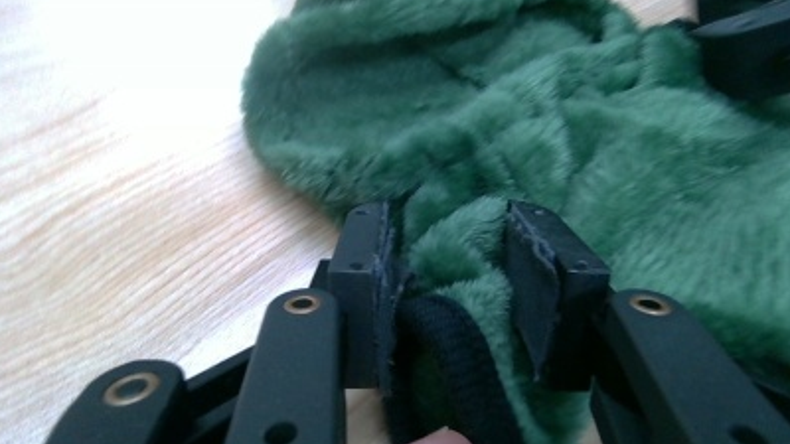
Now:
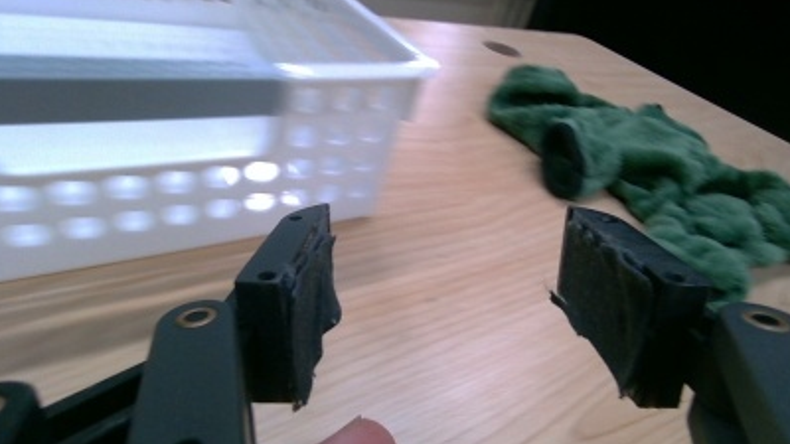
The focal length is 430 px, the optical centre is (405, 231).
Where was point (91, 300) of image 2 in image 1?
out of view
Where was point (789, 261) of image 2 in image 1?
out of view
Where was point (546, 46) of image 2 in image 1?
out of view
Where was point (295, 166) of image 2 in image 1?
out of view
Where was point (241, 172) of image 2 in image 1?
out of view
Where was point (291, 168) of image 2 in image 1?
out of view
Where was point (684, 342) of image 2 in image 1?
on the gripper
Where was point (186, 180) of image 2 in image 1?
out of view
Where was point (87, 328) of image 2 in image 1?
out of view
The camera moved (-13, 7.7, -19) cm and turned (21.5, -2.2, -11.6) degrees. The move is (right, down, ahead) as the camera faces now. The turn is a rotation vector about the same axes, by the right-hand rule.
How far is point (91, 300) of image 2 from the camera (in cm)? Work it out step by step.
Same point in image 1: out of view, so can't triangulate
Estimated depth ≈ 15.0 cm
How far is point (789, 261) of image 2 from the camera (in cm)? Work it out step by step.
Same point in image 1: out of view, so can't triangulate
Estimated depth ≈ 28.4 cm
